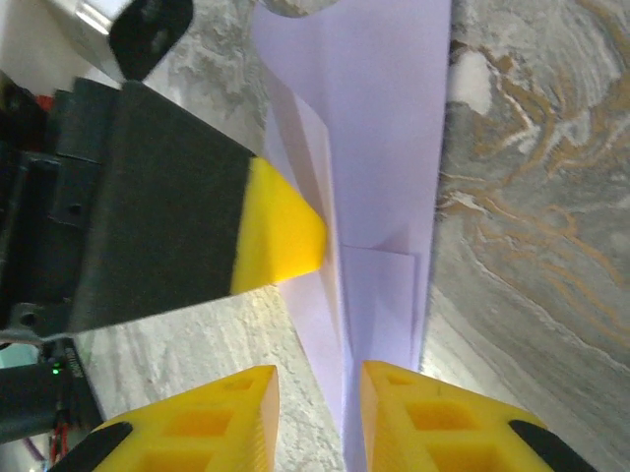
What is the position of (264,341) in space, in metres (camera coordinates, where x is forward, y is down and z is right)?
(0.177, 0.048, -0.024)

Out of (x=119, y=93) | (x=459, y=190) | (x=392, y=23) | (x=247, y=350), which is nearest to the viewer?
(x=119, y=93)

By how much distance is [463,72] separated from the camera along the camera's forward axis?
0.120 meters

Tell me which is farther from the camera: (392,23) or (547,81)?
(392,23)

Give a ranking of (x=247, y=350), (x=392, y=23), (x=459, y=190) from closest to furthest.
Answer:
(x=459, y=190)
(x=392, y=23)
(x=247, y=350)

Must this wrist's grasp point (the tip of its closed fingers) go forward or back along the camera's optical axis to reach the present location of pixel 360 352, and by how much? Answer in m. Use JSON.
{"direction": "forward", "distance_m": 0.045}

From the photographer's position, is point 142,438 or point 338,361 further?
point 338,361

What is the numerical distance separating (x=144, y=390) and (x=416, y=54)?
0.261 m

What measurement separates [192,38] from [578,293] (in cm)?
25.7

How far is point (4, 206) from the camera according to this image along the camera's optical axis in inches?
3.33

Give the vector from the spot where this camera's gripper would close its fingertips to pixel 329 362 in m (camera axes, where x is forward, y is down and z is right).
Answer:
(0.056, 0.014, 0.004)

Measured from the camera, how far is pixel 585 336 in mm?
93

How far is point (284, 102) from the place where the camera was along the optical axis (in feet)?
0.588

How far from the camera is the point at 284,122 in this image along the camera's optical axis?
17.8 centimetres

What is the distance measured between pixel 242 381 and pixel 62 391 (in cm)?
35.1

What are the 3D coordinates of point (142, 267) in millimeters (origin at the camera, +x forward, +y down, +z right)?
(86, 7, -39)

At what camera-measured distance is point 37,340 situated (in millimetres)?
84

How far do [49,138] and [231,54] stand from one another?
0.134 meters

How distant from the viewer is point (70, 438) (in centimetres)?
33.4

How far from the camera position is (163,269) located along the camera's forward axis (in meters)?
0.088

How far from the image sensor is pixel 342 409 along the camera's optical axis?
0.143 meters

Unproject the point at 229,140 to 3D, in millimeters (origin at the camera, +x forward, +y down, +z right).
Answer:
(96, -24, -22)

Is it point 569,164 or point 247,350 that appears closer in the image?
point 569,164

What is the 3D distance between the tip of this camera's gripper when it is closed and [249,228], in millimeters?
41

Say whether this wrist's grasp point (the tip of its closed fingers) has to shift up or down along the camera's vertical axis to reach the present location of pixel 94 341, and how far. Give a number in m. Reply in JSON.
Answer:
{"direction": "down", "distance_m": 0.057}

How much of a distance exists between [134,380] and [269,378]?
0.237 m

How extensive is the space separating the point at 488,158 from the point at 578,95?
2.6 cm
